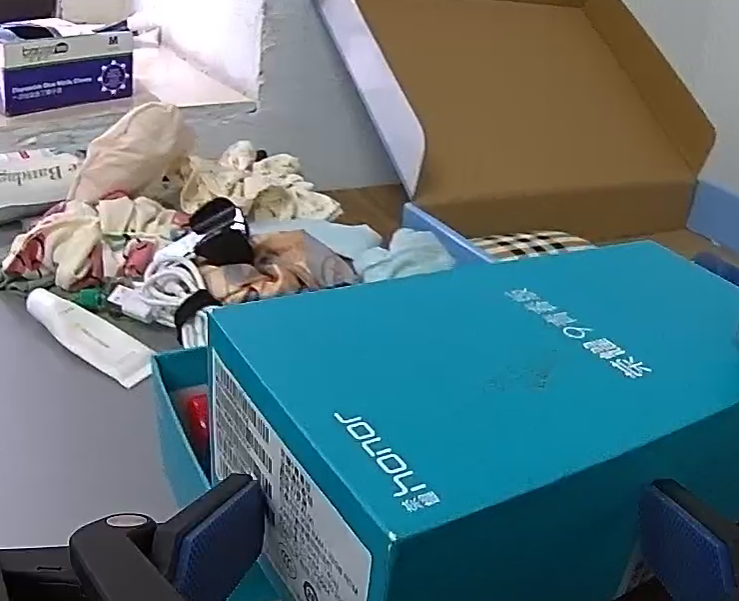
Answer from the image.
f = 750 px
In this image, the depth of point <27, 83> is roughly 572 millimetres.
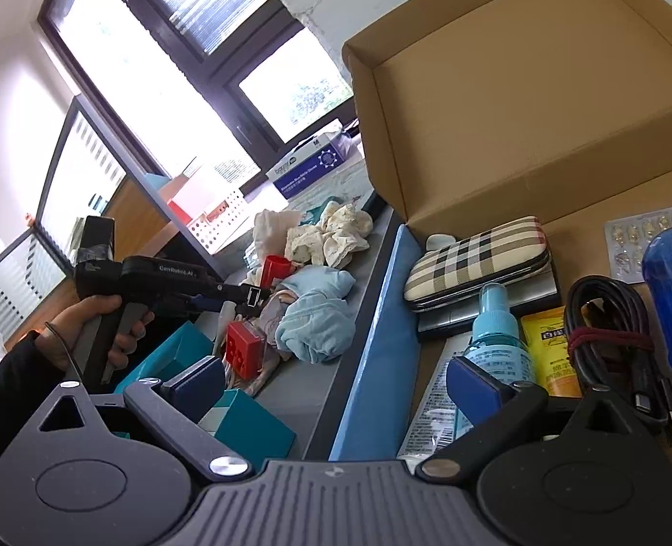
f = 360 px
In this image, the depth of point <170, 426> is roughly 64 millimetres.
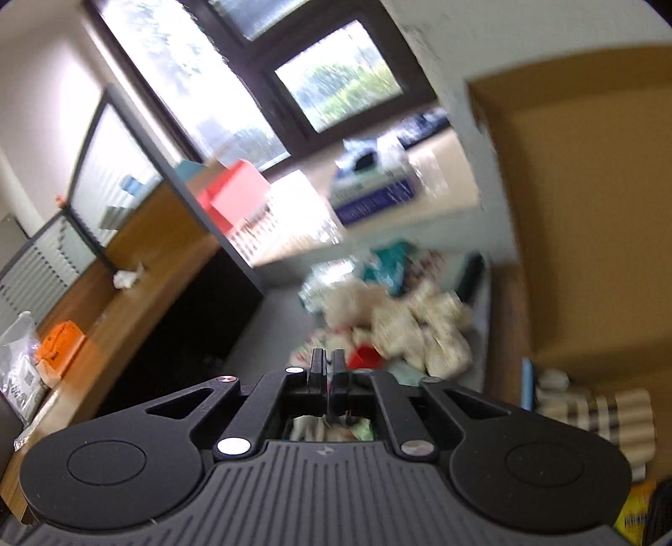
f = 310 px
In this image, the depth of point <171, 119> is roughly 1483 millimetres.
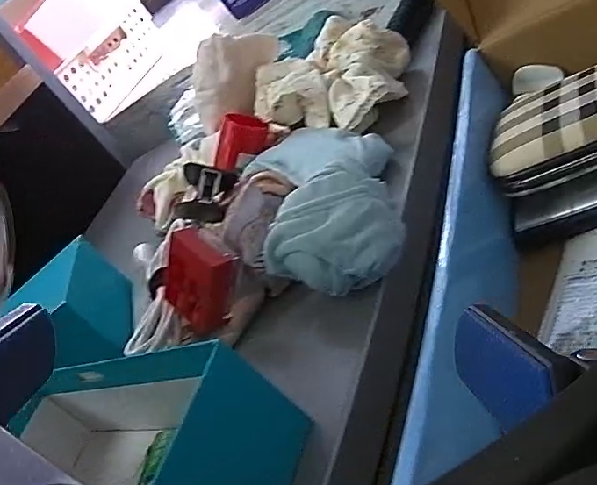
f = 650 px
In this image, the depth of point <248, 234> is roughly 307 millimetres.
